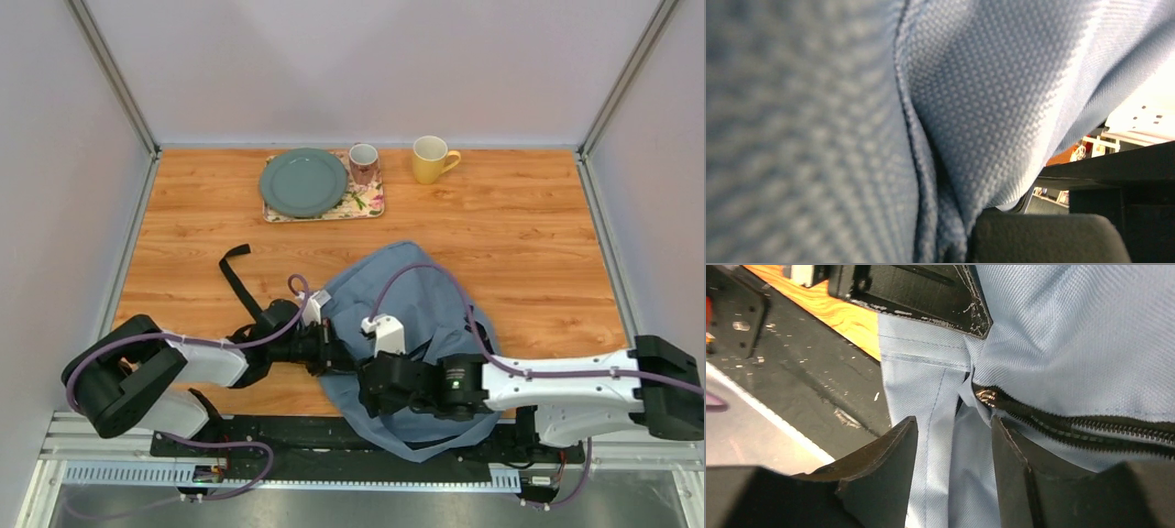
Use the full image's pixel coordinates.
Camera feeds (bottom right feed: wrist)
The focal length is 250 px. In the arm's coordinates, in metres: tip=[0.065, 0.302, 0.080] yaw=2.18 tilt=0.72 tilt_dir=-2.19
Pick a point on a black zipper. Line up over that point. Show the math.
Black zipper: pixel (1089, 426)
Spot straight below the gripper: (957, 411)
Offset right in the picture ≈ 0.079 m
Offset up in the picture ≈ 0.002 m
Picture right, in the arm's axes = (cos(yaw), sin(yaw)) = (cos(2.18), sin(2.18)) = (-0.572, 0.820)
Picture up, in the arm's axes = (-sin(yaw), cos(yaw)) = (-0.820, -0.572)
Move = offset right · picture right + offset up · picture up = 0.079 · (-0.572, 0.820) + 0.002 · (-0.820, -0.572) = (-0.047, 0.064) m
Goal = tip + move = (0.065, 0.302) + (-0.047, 0.064) = (0.018, 0.366) m
Distance to move = √((-0.047)² + 0.064²) = 0.079 m
Lined up before moving (within 0.02 m)? 0.079 ≥ 0.02, so no
